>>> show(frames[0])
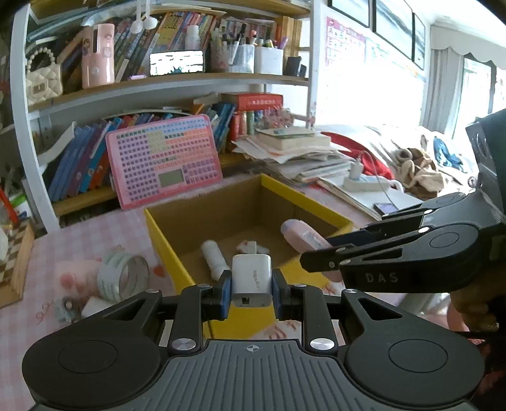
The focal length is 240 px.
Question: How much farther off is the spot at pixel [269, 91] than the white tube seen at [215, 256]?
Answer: Roughly 616 mm farther from the camera.

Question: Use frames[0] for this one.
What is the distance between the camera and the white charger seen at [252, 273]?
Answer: Maybe 137 mm.

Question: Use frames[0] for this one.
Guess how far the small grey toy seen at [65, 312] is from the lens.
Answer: It's roughly 233 mm from the lens.

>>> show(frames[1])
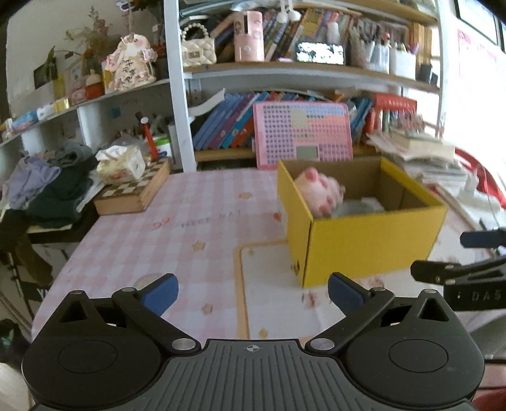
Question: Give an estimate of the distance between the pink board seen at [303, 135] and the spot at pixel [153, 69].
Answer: Somewhere around 523 mm.

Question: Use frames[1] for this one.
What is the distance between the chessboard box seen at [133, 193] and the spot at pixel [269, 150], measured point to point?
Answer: Straight line: 414 mm.

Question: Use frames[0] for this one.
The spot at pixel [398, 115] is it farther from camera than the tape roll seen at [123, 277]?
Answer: yes

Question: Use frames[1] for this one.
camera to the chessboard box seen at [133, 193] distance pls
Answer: It's 518 mm away.

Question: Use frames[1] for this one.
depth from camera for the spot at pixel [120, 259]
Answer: Close to 392 mm.

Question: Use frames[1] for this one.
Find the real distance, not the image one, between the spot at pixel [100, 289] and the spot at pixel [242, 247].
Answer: Roughly 265 mm.

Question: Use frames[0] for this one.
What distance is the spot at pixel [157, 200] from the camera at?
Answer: 610 mm.

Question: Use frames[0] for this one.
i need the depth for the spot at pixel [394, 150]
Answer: The camera is 1520 mm from the spot at pixel [394, 150].

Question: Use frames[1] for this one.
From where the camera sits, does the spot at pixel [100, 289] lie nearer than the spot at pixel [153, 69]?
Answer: yes

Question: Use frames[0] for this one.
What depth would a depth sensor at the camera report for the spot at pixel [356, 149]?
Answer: The spot at pixel [356, 149] sits about 1145 mm away.

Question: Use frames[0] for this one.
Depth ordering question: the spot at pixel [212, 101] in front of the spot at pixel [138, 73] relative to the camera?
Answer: no

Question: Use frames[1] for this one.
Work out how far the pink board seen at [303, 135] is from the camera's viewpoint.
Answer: Approximately 701 mm.

